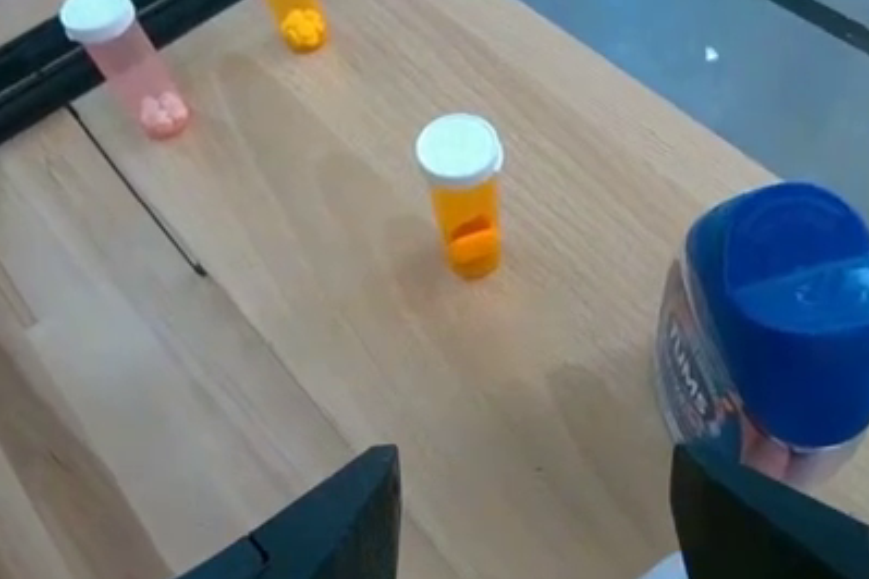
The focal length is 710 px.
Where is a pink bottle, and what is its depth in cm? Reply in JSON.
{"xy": [96, 11], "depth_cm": 26.8}
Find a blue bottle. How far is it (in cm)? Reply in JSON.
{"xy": [774, 349], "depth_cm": 15.6}
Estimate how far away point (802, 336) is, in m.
0.152
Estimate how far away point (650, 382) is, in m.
0.246
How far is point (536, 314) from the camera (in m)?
0.261
